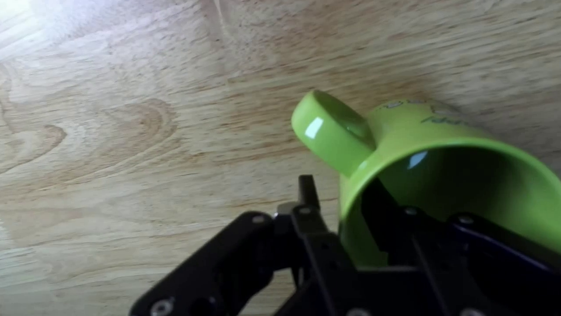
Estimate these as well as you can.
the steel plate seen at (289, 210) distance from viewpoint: Not found.
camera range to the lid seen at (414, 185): Not visible.
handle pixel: (331, 131)
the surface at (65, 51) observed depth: 23 centimeters.
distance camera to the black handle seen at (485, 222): No black handle in this image.
